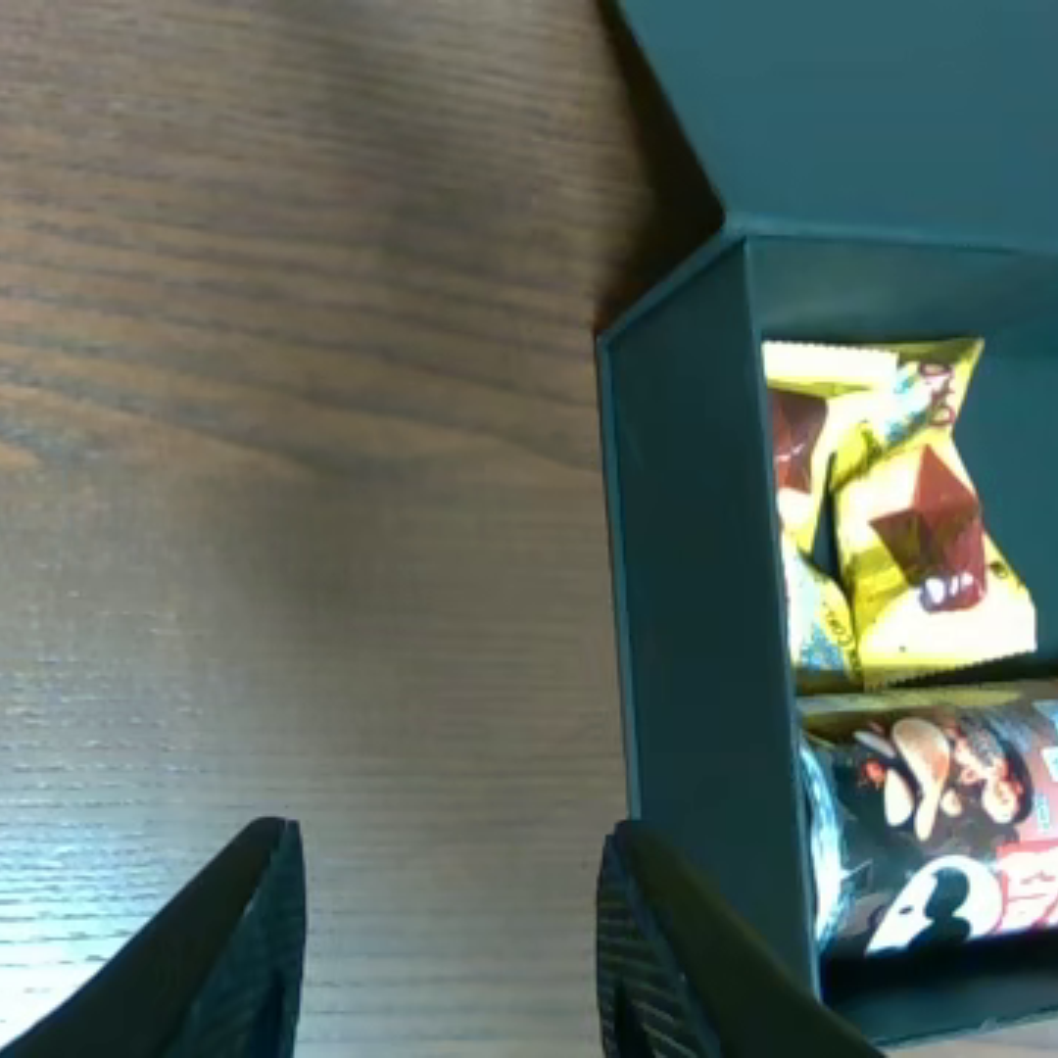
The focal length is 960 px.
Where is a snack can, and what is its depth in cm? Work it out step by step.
Location: (988, 806)
Endpoints: (980, 688), (999, 937)
Apparent span = √((999 − 980)² + (937 − 688)²) = 250 px
Actual span ≈ 6.0 cm
Depth = focal length × actual span ÷ apparent span = 960 × 6.0 ÷ 250 = 23.0 cm
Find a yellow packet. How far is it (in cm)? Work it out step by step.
Location: (944, 615)
Endpoints: (894, 376), (953, 667)
Apparent span = √((953 − 894)² + (667 − 376)²) = 297 px
Actual span ≈ 8.4 cm
Depth = focal length × actual span ÷ apparent span = 960 × 8.4 ÷ 297 = 27.2 cm
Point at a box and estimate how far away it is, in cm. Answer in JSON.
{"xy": [988, 177], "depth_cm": 24.6}
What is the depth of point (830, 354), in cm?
27.9
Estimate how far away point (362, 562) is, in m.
0.269
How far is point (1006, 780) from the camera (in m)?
0.226
